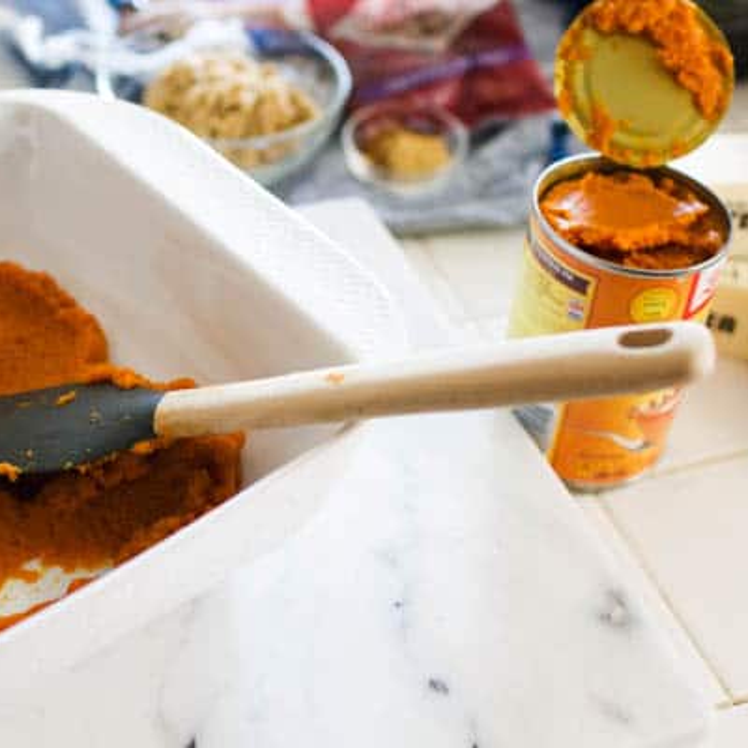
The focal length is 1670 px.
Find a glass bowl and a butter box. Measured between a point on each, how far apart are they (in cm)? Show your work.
Glass bowl: pixel (292, 66), depth ≈ 94.3 cm
Butter box: pixel (745, 309), depth ≈ 73.7 cm
Difference across the image ≈ 24.2 cm
Depth difference = 94.3 - 73.7 = 20.6 cm
Total distance = sqrt(difference across the image^2 + depth difference^2) = sqrt(24.2^2 + 20.6^2) = 31.8 cm
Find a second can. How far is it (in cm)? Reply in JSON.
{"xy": [606, 302], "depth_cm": 62.3}
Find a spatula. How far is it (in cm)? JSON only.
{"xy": [307, 395], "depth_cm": 54.7}
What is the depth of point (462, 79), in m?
0.936
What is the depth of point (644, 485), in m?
0.701
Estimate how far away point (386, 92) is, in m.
0.927
